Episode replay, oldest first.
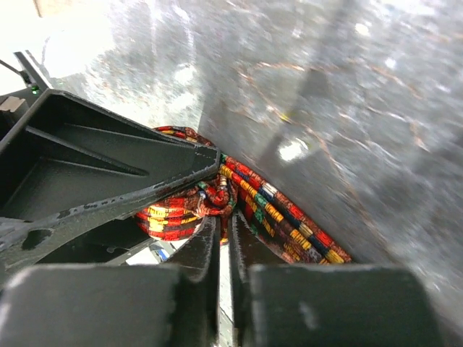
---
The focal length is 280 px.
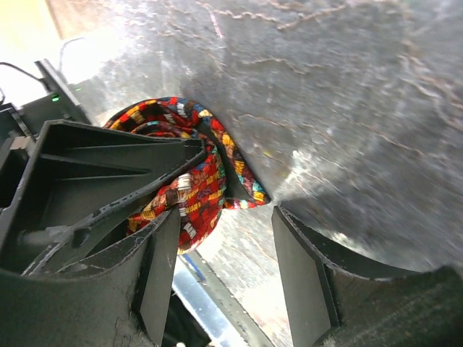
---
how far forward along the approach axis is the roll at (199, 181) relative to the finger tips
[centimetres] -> Something like 1.2 cm.
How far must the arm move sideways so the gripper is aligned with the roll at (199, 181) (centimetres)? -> 1.4 cm to the left, more or less.
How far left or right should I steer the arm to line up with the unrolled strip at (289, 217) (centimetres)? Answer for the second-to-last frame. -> It comes to 2.7 cm to the right.
